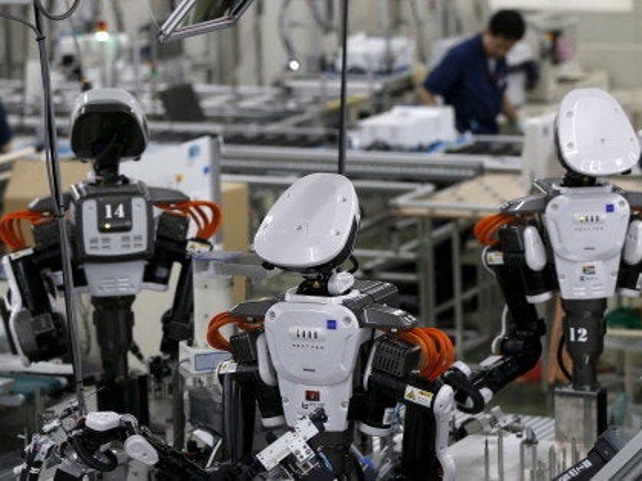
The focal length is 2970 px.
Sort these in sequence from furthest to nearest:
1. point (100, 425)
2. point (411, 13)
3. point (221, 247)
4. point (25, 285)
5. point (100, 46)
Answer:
point (411, 13), point (100, 46), point (221, 247), point (25, 285), point (100, 425)

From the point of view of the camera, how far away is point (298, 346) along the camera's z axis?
7.81 metres

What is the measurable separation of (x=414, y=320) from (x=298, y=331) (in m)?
0.31

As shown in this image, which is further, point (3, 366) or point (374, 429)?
point (3, 366)

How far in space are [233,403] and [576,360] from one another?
2.17 metres

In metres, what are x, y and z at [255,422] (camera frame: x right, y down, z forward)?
(-0.19, 0.51, 8.42)

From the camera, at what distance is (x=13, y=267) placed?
32.2ft

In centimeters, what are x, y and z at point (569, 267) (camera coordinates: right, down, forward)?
(81, 9, 969)

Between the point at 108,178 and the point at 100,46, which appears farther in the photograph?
the point at 100,46

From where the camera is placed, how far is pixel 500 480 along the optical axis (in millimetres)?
9211

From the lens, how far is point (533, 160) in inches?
518

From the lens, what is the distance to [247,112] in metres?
19.0

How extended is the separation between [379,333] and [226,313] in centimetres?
69

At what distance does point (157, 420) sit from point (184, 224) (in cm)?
86

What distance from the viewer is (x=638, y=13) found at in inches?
909

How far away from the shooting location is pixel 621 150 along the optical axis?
963cm

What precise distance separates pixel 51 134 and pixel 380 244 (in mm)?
11202

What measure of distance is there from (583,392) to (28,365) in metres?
1.94

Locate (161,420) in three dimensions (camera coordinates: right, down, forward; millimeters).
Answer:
(-561, 634, 10458)

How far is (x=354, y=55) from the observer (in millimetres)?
20207

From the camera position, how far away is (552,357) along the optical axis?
1248cm

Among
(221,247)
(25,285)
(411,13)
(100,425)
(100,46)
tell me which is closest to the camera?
(100,425)

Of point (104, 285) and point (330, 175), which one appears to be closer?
point (330, 175)
